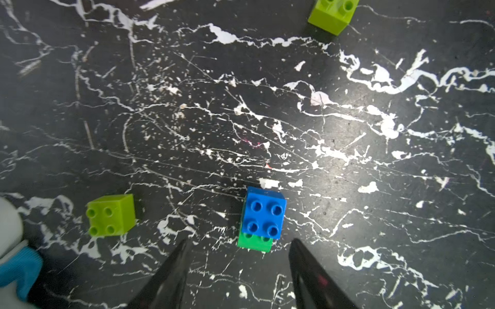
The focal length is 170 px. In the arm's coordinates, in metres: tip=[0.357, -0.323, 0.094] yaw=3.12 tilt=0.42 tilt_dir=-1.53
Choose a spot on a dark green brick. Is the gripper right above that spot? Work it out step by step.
Dark green brick: at (254, 241)
Spot straight below the gripper: (243, 216)
Error right in the image ≈ 0.010 m
Error up in the image ≈ -0.030 m
Image right, in the arm's axes = (cos(yaw), sin(yaw)) = (cos(3.12), sin(3.12)) = (-1.000, 0.022)
Image up, in the arm's axes = (-sin(yaw), cos(yaw)) = (-0.022, -1.000)
Move = error right × image right + error up × image up = 0.010 × (-1.000, 0.022) + (-0.030) × (-0.022, -1.000) = (-0.009, 0.030) m
Goal = tip + move = (0.357, -0.323) + (-0.009, 0.030) = (0.348, -0.293) m
Length of the move = √((-0.009)² + 0.030²) = 0.031 m
Lined up (within 0.02 m)? 0.031 ≥ 0.02, so no
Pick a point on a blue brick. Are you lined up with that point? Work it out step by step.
Blue brick: at (264, 212)
Spot straight below the gripper: (243, 216)
Error right in the image ≈ 0.016 m
Error up in the image ≈ 0.003 m
Image right, in the arm's axes = (cos(yaw), sin(yaw)) = (cos(3.12), sin(3.12)) = (-1.000, 0.022)
Image up, in the arm's axes = (-sin(yaw), cos(yaw)) = (-0.022, -1.000)
Move = error right × image right + error up × image up = 0.016 × (-1.000, 0.022) + 0.003 × (-0.022, -1.000) = (-0.016, -0.003) m
Goal = tip + move = (0.357, -0.323) + (-0.016, -0.003) = (0.341, -0.326) m
Length of the move = √((-0.016)² + (-0.003)²) = 0.016 m
Lined up (within 0.02 m)? 0.016 < 0.02, so yes
